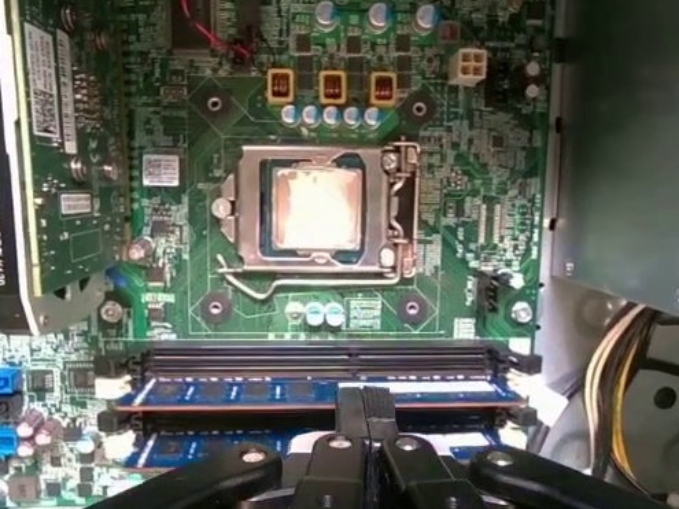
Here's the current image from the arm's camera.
- How far away does the spot at pixel 424,269 sit from the point where this was shot? [millimeters] Just the number.
= 210
- From where the camera stands, is the spot at pixel 670,358 or the spot at pixel 216,154 closer?
= spot at pixel 216,154
- What's the distance to the spot at pixel 93,244 from the camera position? [millimeters] Just the number.
= 161
